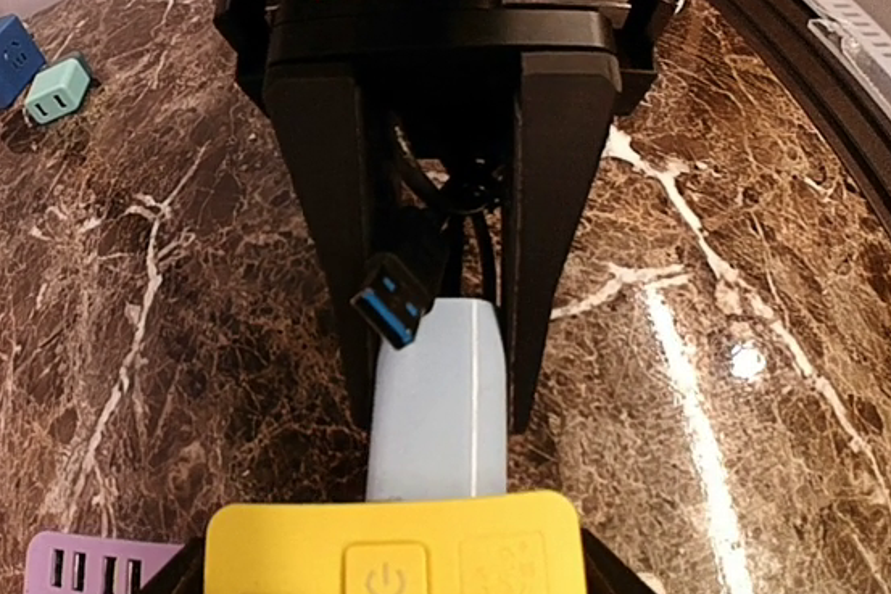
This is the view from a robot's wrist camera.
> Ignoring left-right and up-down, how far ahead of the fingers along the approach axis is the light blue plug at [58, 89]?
about 0.284 metres
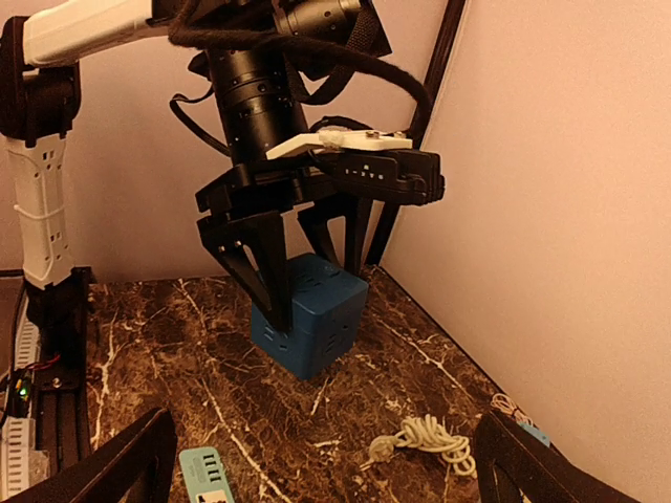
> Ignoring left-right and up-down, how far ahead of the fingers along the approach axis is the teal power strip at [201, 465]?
about 0.150 metres
